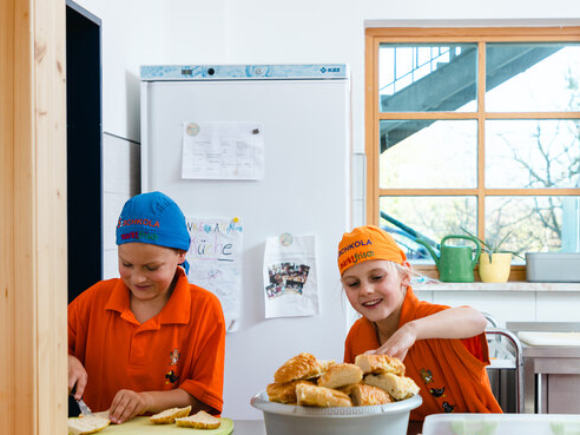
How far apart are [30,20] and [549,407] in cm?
189

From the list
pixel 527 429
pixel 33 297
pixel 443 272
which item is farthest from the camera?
pixel 443 272

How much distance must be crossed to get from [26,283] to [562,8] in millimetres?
2778

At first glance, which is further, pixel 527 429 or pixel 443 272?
pixel 443 272

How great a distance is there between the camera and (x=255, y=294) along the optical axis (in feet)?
8.15

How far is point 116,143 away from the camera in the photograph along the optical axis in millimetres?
2525

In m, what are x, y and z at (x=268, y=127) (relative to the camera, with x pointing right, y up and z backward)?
(-0.07, 0.30, -2.52)

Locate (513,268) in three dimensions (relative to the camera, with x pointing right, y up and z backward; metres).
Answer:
(1.00, -0.23, -3.26)

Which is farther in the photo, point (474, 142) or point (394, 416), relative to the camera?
point (474, 142)

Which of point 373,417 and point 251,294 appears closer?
point 373,417

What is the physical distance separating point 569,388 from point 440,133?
1.44 m

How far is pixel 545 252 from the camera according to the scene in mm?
3138

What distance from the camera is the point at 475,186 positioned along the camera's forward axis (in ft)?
10.8

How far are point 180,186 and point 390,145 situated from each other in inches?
46.3

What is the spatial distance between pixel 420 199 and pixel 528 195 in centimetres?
48

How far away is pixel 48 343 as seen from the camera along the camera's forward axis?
3.38 ft

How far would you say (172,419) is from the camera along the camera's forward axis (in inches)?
55.2

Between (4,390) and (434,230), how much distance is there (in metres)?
2.55

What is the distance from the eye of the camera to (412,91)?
3.33m

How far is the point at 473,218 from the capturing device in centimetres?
330

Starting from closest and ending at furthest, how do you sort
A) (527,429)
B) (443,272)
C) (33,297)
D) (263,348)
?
(33,297) → (527,429) → (263,348) → (443,272)

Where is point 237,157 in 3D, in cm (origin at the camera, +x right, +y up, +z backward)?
(-18, 20, -251)

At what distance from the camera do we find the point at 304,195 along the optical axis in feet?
8.22
